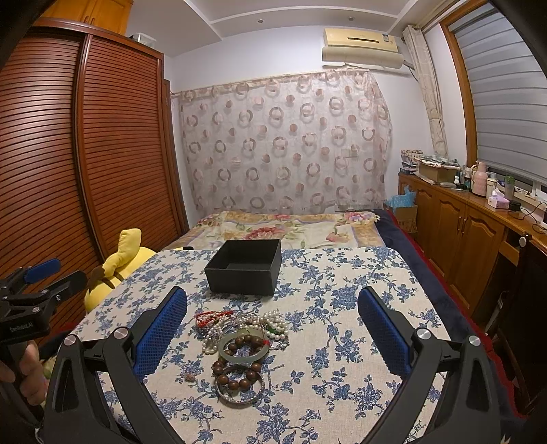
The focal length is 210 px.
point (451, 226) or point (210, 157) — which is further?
point (210, 157)

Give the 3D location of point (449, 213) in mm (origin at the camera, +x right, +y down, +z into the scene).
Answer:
(1287, -121, 1133)

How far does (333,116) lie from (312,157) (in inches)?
19.78

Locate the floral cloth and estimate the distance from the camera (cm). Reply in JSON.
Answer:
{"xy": [342, 342], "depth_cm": 25.8}

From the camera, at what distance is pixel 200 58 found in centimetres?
177.8

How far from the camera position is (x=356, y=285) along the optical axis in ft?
1.222

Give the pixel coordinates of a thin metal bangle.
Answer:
[239, 393]

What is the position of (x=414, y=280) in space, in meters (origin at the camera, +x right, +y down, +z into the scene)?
(0.285, 0.101, 0.344)

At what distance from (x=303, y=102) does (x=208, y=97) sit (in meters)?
1.047

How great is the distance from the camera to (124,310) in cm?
34.1

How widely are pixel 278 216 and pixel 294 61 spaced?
5.587 feet

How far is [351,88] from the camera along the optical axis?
1.718m

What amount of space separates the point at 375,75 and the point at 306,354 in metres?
2.519

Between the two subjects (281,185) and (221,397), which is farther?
(281,185)

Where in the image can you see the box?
(244, 270)

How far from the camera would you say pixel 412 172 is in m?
1.729

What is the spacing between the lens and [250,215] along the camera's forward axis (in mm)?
1653

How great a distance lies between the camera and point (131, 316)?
0.325 m

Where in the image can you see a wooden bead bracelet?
(239,374)

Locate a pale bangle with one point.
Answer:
(243, 349)

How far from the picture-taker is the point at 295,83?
1.794 metres

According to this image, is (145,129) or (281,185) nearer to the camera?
(145,129)
